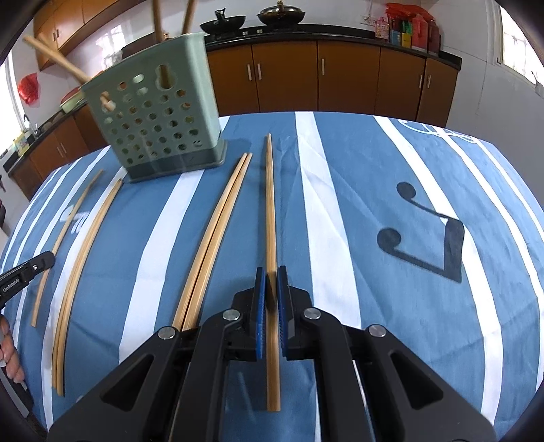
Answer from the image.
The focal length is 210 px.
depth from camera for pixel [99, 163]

28.6cm

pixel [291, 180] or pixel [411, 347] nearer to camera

Pixel [411, 347]

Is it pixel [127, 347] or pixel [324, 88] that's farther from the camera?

Pixel [324, 88]

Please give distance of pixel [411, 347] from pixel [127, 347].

18.9cm

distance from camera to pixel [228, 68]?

99.7cm

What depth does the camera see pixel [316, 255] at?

14.1cm

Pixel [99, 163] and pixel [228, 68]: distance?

107.2cm

